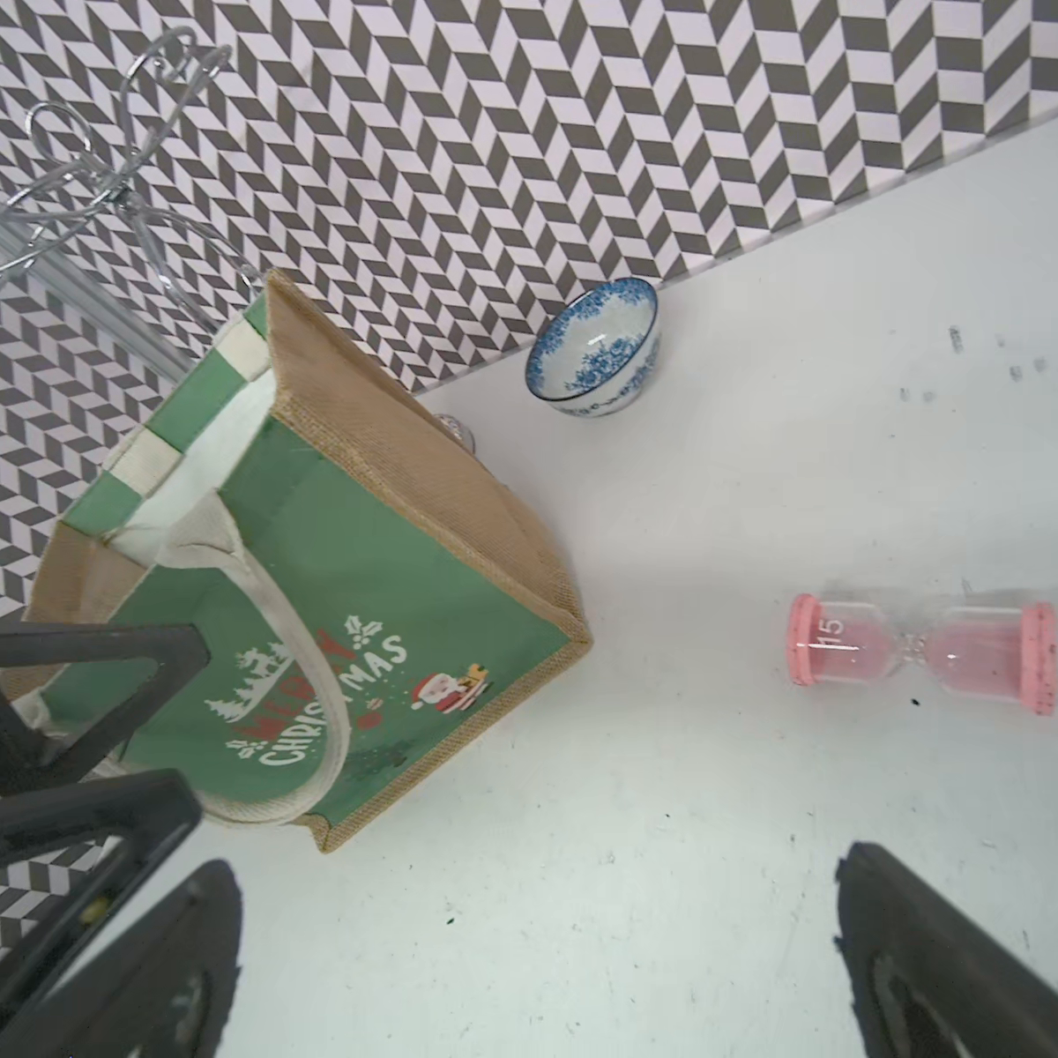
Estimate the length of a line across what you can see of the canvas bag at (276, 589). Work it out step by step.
Actual size ≈ 31.4 cm
Edge pixels: (123, 442), (449, 756)
Apparent size = √((449 − 123)² + (756 − 442)²) = 453 px
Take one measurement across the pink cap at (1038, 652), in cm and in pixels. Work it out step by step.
Actual size ≈ 4.3 cm
Edge pixels: (1037, 713), (1040, 603)
Apparent size = √((1040 − 1037)² + (713 − 603)²) = 110 px
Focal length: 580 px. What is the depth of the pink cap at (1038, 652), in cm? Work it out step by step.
Distance from the camera = focal length × actual size / apparent size = 580 × 4.3 / 110 = 22.7 cm
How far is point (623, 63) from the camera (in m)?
0.430
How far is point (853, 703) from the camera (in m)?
0.291
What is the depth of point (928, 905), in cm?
7.4
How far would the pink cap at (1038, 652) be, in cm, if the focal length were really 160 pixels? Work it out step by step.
Distance from the camera = focal length × actual size / apparent size = 160 × 4.3 / 110 = 6.3 cm
